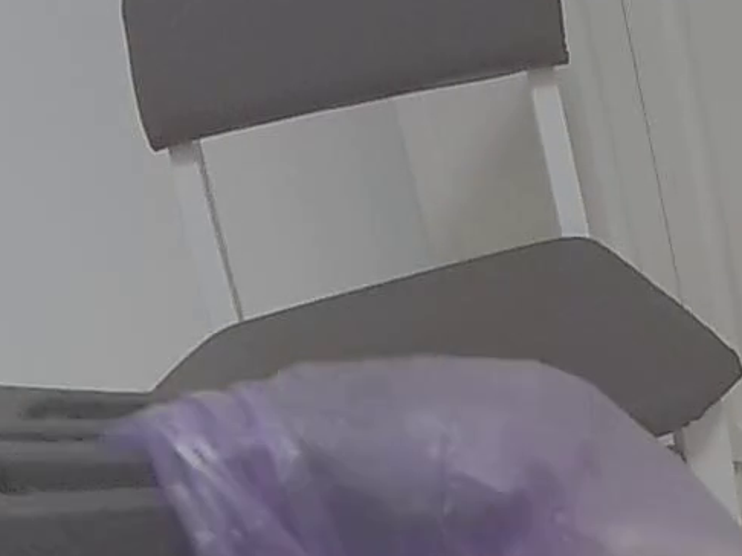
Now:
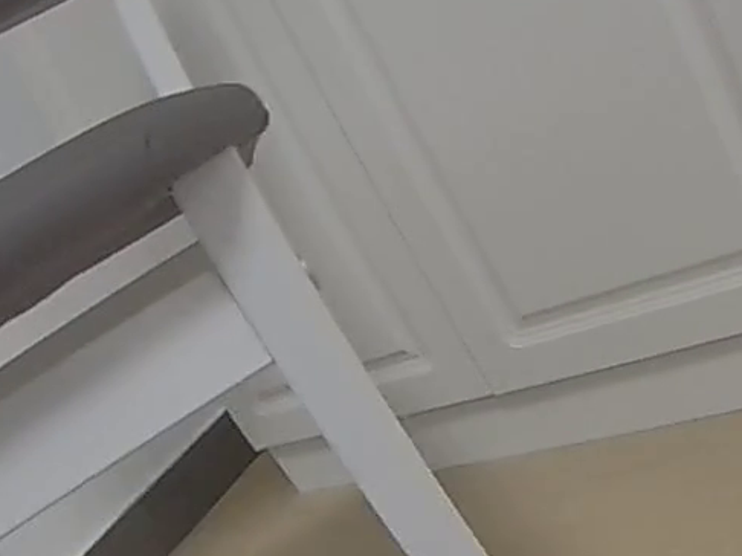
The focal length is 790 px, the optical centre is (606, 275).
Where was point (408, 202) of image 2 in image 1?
[698, 295]
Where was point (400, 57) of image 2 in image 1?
[735, 189]
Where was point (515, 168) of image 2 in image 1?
out of view
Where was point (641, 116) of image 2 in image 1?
out of view
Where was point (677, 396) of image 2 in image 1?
out of view
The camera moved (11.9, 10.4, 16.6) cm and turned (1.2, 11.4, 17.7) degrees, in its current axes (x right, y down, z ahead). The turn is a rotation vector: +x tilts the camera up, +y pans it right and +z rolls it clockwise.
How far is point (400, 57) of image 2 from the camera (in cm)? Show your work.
Same point in image 1: (735, 189)
Lens distortion: too large to triangulate
Depth by eye ≈ 65.5 cm
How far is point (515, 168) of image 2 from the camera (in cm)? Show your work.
Same point in image 1: out of view, so can't triangulate
Depth by eye ≈ 68.0 cm
